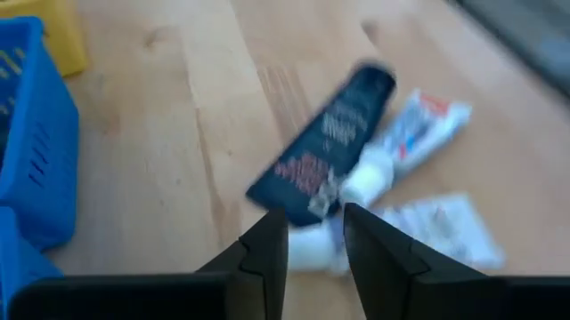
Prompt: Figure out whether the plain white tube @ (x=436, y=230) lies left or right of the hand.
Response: Looks like right.

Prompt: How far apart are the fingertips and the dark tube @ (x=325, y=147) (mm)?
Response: roughly 51 millimeters

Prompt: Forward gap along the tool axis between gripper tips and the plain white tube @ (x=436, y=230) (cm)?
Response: Close to 1.9 centimeters.

